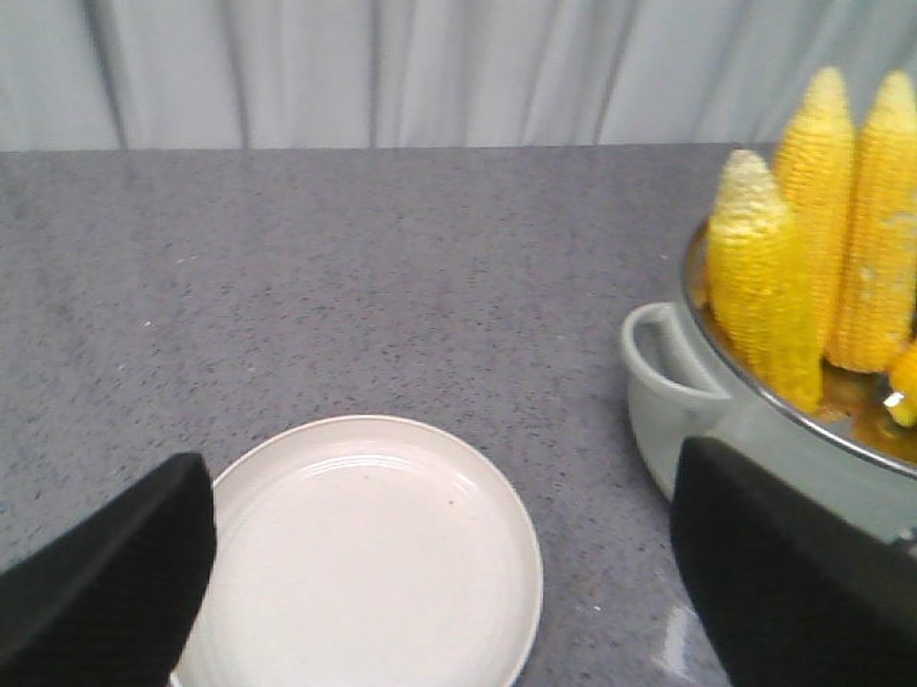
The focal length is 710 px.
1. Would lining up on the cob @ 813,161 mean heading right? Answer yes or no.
Yes.
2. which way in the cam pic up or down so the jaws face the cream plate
Down.
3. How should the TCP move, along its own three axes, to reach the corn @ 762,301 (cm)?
Right: 15.9 cm, down: 5.0 cm, forward: 22.3 cm.
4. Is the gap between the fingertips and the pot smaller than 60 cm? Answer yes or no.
Yes.
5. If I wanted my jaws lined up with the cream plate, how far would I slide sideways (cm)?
Left: 3.2 cm.
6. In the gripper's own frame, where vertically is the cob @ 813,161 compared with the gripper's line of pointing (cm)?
Up: 0.4 cm.
